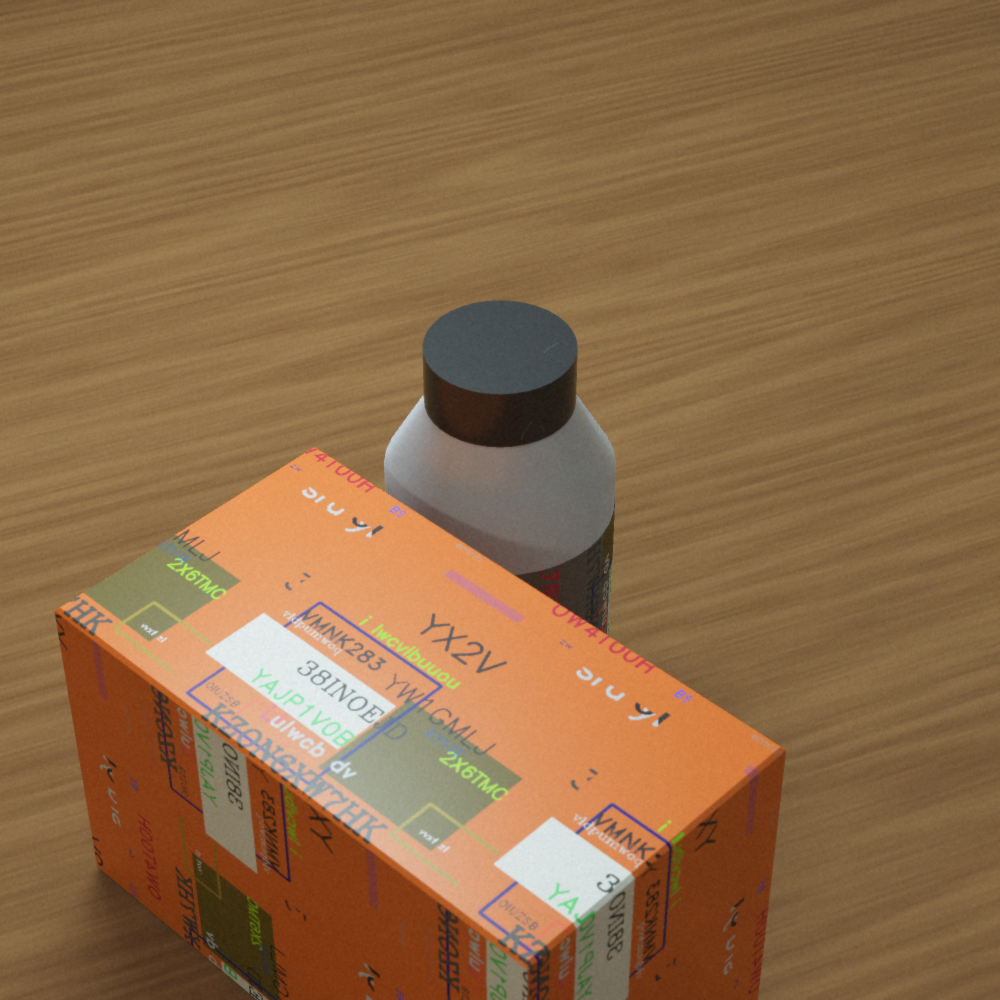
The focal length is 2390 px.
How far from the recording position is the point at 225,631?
17.09 inches

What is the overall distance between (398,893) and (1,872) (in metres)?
0.124

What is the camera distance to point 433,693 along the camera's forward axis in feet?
1.385

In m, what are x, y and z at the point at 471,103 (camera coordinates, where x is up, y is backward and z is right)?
(0.118, -0.710, -0.008)

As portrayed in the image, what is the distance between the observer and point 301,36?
739 mm

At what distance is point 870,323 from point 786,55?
0.450ft

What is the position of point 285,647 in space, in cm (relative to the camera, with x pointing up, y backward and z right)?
(-2.7, -43.1, -3.9)

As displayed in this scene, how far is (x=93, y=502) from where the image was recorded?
0.573 meters

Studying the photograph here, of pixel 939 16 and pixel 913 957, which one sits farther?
pixel 939 16

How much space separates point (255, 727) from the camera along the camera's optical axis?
416mm

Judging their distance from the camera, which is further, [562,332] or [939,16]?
[939,16]

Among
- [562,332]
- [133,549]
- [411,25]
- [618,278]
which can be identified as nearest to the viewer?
[562,332]

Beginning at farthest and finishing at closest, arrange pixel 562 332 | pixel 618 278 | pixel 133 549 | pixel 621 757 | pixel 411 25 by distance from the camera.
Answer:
1. pixel 411 25
2. pixel 618 278
3. pixel 133 549
4. pixel 562 332
5. pixel 621 757

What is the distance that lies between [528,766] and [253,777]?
0.157 ft

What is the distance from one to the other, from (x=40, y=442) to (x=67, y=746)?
0.104 m

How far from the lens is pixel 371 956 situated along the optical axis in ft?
1.362

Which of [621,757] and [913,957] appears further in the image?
[913,957]

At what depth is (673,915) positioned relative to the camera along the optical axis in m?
0.410

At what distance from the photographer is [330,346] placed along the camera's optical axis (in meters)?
0.620

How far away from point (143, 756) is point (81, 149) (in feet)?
0.965

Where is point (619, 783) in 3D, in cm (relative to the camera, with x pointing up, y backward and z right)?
(-4.8, -40.6, 2.0)

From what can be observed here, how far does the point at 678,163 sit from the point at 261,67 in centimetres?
13.4

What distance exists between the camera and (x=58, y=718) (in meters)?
0.519
